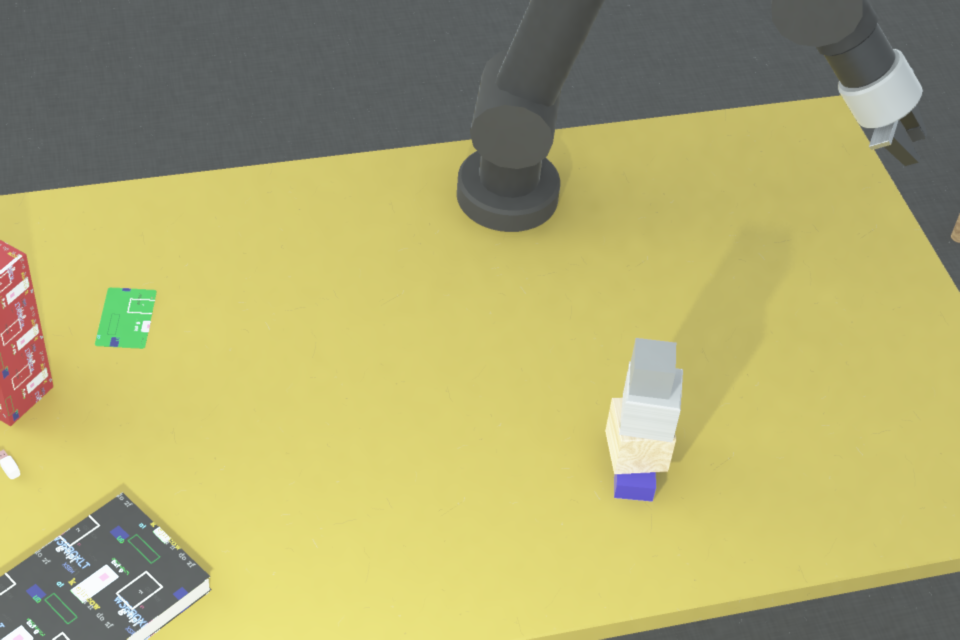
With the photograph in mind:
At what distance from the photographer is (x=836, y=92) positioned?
11.137ft

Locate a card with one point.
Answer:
(126,318)

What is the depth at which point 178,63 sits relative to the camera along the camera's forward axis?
3.319 meters

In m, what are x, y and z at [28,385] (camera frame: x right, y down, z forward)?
(-0.459, 0.067, 1.641)

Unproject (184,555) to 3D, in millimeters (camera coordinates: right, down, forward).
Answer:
(-280, 223, 1530)

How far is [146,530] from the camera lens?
60.87 inches

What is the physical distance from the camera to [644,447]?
1.600 metres

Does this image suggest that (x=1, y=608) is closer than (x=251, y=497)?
Yes

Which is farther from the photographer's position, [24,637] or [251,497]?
[251,497]

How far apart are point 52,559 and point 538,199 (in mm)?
692

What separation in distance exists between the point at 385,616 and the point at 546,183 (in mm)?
595

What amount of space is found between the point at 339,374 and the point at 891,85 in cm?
65.9

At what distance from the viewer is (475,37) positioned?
343.9cm

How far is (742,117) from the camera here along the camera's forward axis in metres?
2.048

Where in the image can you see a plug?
(9, 465)

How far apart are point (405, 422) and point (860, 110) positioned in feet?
1.933

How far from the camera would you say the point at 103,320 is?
1750mm

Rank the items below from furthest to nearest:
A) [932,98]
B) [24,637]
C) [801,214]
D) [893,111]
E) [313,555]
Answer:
[932,98] → [801,214] → [893,111] → [313,555] → [24,637]

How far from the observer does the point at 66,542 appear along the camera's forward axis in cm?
153.1
